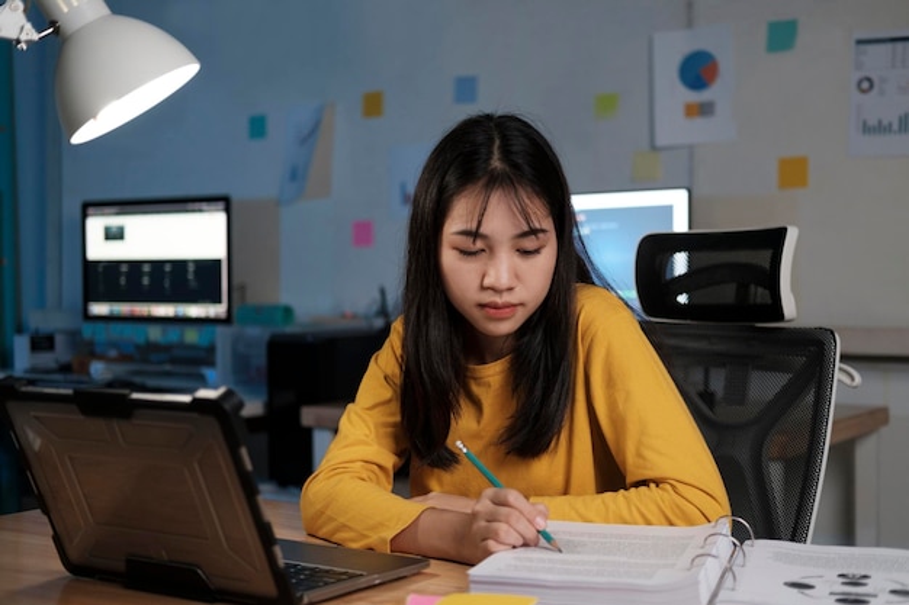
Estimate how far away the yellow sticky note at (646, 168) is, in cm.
287.9
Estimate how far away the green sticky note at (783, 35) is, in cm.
270.5
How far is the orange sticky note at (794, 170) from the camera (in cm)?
270.3
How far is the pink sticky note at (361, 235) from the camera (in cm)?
337.5
